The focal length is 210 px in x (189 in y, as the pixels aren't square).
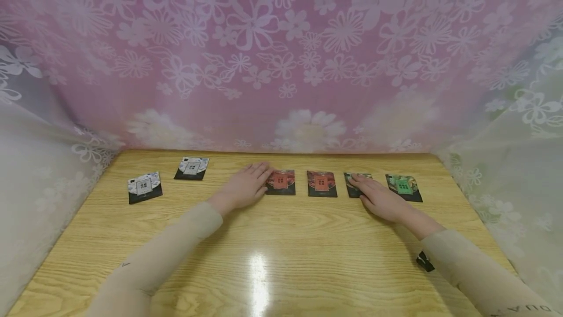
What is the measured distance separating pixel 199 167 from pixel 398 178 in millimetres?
566

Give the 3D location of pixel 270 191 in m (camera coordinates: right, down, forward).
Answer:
(-0.014, 0.096, 0.560)

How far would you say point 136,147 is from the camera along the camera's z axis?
2.115 ft

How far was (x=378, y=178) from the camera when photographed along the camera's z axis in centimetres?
59.6

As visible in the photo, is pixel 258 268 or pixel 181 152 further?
pixel 181 152

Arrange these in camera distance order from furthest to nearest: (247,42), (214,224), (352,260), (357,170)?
(357,170), (352,260), (214,224), (247,42)

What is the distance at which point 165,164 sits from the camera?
0.616 meters

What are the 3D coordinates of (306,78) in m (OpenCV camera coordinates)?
(0.060, -0.173, 0.414)

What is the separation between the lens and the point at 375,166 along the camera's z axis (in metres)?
0.633

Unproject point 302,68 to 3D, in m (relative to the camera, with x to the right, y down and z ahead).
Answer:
(0.049, -0.186, 0.395)

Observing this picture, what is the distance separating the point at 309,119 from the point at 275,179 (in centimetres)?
20.3

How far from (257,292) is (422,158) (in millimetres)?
615

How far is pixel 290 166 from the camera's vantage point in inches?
24.15

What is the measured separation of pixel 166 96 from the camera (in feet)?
1.508

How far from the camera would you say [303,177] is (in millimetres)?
591

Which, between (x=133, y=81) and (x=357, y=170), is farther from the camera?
(x=357, y=170)

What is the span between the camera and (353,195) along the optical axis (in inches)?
22.20

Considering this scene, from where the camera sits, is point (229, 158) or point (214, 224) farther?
point (229, 158)

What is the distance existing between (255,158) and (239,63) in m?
0.333

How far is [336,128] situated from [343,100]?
9.2 centimetres

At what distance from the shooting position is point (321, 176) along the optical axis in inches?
23.19

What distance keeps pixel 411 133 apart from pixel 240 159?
0.475 metres

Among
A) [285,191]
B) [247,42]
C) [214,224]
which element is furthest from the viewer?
[285,191]
